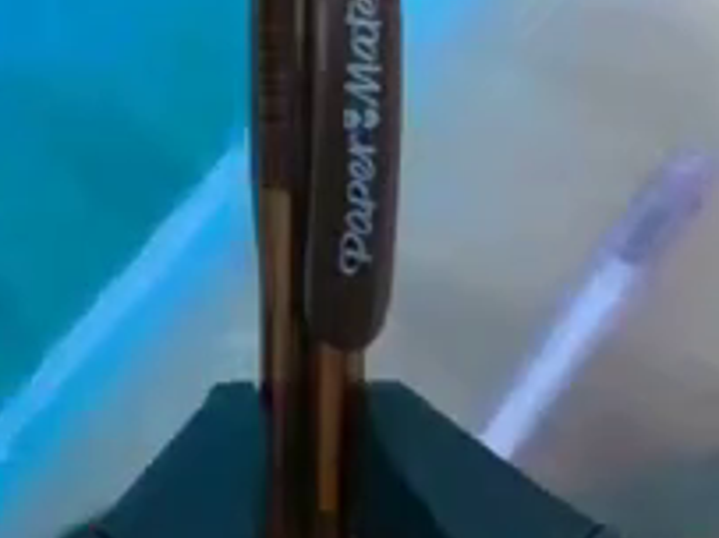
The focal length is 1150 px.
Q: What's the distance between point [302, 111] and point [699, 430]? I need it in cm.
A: 12.6 cm
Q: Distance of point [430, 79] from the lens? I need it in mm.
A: 214 mm
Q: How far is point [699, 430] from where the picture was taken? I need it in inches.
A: 7.6 in
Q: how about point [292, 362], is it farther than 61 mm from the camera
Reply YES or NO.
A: YES
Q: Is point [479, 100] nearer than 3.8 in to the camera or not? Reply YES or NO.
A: NO
